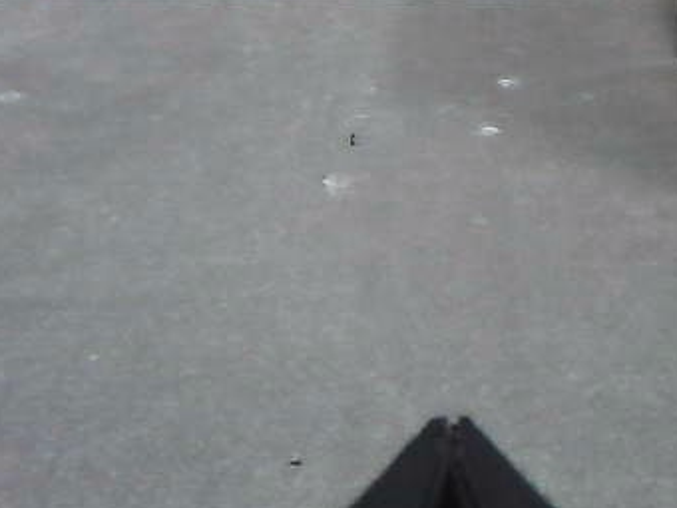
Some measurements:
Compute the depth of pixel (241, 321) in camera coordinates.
Estimated at 14.2 inches.
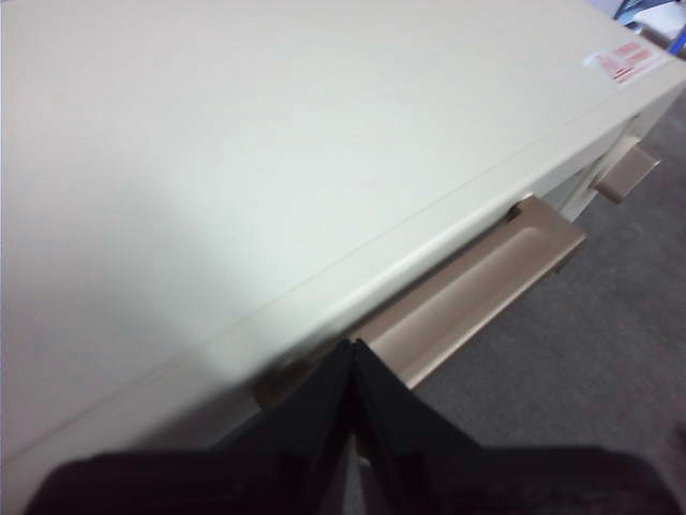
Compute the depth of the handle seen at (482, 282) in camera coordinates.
Estimated at 6.6 inches.
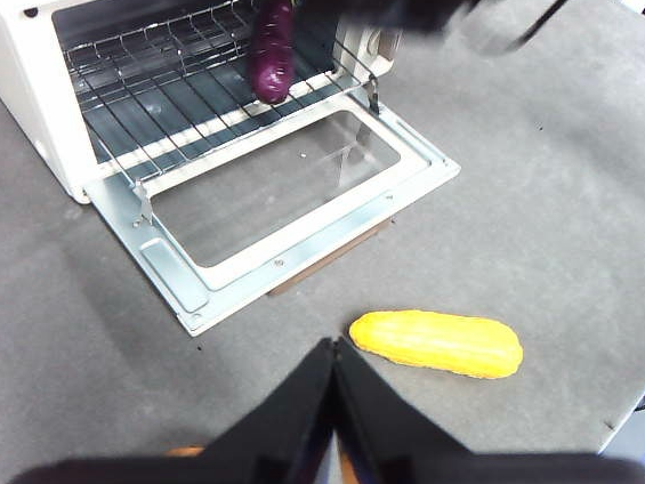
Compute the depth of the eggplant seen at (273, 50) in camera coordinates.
Estimated at 19.2 inches.
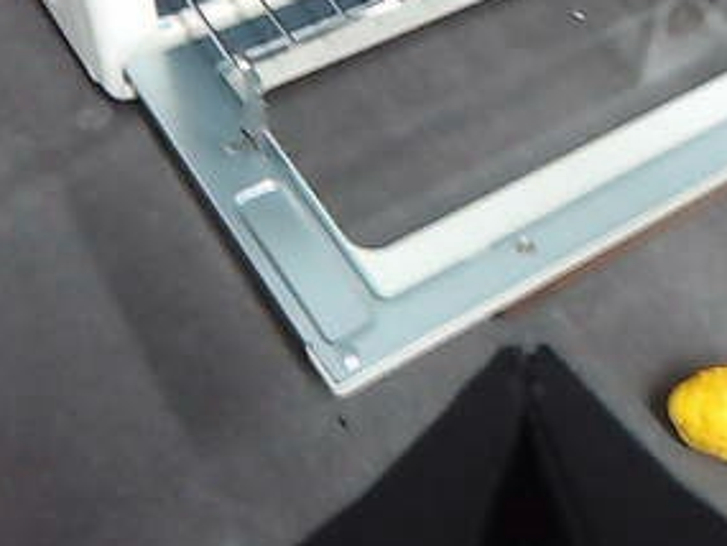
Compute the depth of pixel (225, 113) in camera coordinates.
Estimated at 17.3 inches.
